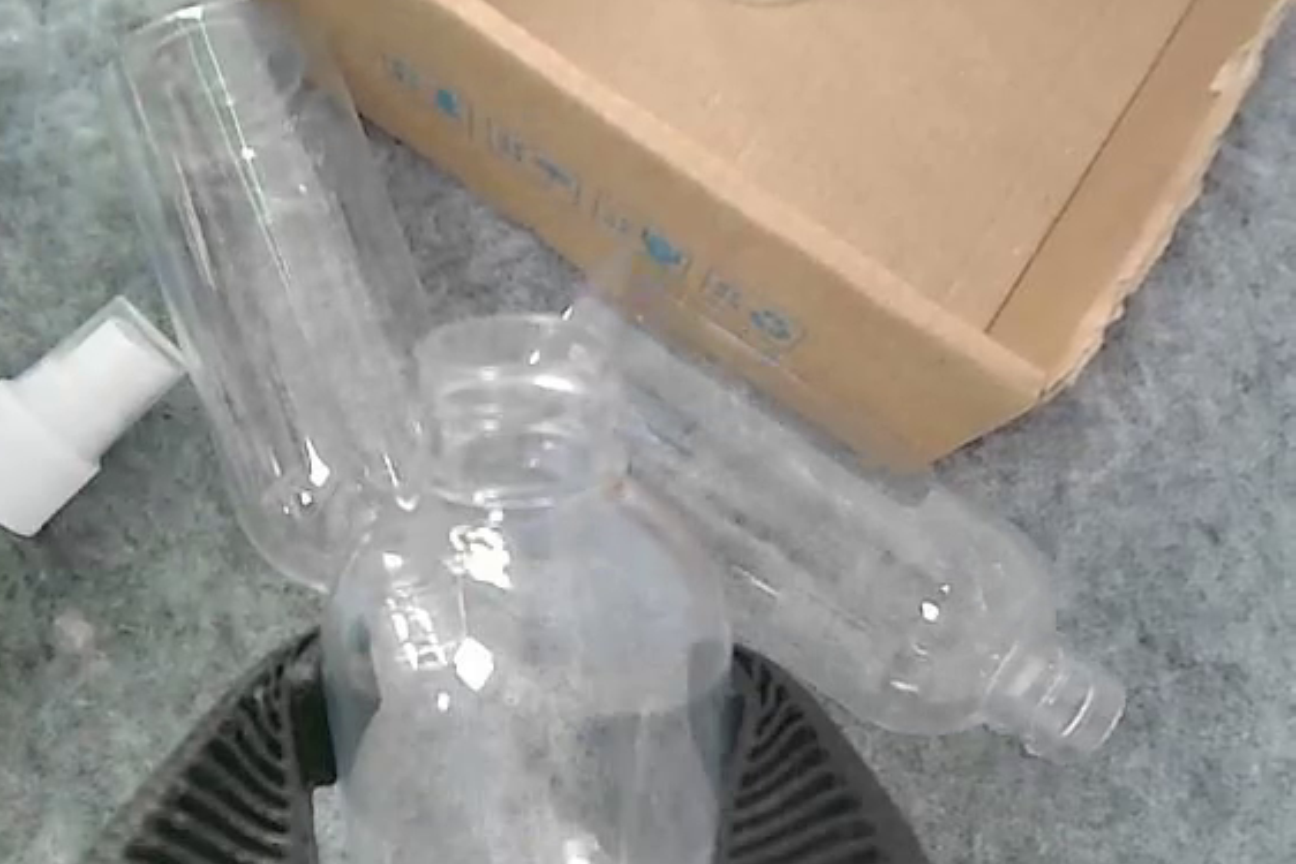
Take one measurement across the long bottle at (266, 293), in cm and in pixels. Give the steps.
Actual size ≈ 4.6 cm
Endpoints: (176, 324), (408, 245)
Size in pixels = sqrt((408 - 176)^2 + (324 - 245)^2) = 245 px
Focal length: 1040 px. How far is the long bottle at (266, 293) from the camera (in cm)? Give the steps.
Distance = focal length * actual size / size in pixels = 1040 * 4.6 / 245 = 19.5 cm
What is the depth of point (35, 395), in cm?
17.4
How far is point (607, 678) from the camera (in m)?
0.121
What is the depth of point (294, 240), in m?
0.193
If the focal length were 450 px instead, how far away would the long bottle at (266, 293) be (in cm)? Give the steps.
Distance = focal length * actual size / size in pixels = 450 * 4.6 / 245 = 8.4 cm
